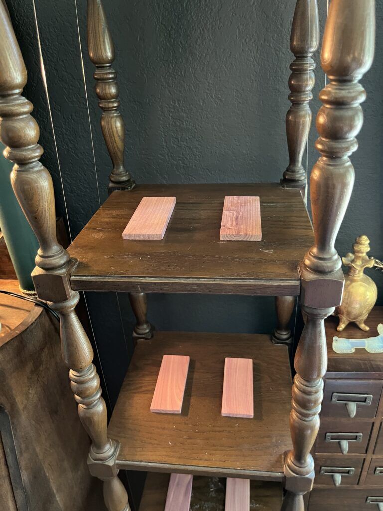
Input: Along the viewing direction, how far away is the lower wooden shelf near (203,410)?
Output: About 1.28 m
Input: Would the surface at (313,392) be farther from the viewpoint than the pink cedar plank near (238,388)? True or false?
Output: False
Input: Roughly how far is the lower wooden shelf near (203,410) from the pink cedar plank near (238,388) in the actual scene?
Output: About 0.09 m
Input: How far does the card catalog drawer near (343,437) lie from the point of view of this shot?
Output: About 1.42 m
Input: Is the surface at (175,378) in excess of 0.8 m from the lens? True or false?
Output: True
